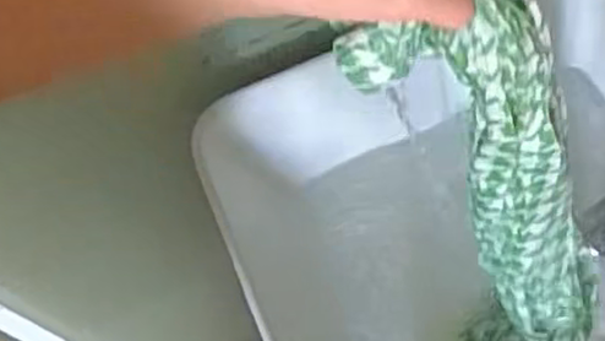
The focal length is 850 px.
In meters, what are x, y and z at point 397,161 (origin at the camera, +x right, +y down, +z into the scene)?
(0.077, -0.007, 0.680)

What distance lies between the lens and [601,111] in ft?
2.200

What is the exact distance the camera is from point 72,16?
14.71 inches

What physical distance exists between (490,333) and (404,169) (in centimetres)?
14.8

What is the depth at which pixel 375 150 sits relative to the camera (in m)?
0.683

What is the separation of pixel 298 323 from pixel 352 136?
0.149 meters

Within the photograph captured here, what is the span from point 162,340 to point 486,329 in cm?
36.4

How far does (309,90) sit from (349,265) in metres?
0.140

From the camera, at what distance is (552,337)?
22.74 inches

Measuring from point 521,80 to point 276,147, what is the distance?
286 mm

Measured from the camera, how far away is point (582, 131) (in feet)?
2.219

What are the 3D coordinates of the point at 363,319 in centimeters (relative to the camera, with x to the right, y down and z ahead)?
(4.7, 11.5, 64.7)

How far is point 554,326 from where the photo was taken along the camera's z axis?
578 millimetres

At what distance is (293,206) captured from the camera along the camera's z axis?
687 millimetres

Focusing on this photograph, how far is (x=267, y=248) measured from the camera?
679 millimetres

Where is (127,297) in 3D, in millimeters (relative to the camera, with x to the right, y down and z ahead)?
(-165, 124, 844)

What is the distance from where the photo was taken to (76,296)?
84.2 cm
